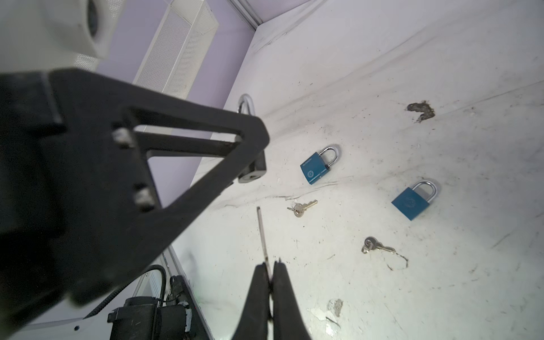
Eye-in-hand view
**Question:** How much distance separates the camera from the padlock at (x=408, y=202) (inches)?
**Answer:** 8.1 in

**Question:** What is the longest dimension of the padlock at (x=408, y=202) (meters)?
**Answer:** 0.043 m

